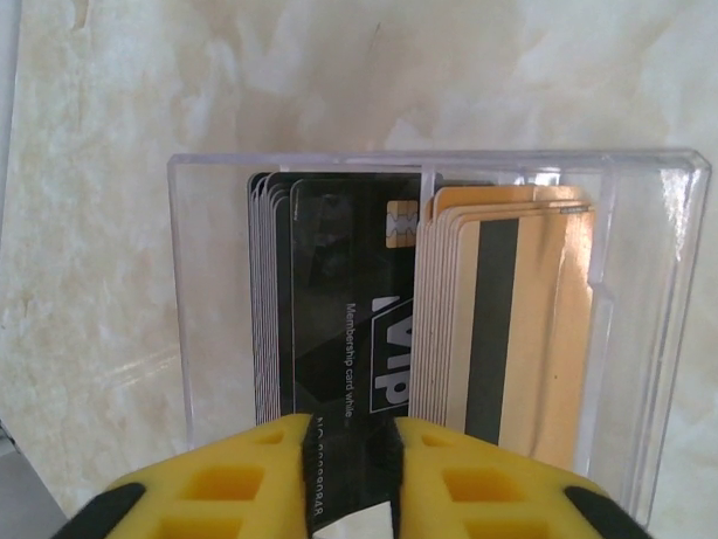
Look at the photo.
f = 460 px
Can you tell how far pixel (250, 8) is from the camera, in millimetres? 173
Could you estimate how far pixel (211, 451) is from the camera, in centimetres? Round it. 7
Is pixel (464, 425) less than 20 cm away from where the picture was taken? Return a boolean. true
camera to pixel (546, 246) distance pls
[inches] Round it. 4
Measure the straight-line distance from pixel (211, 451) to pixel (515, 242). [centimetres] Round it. 7
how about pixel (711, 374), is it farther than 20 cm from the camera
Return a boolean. false
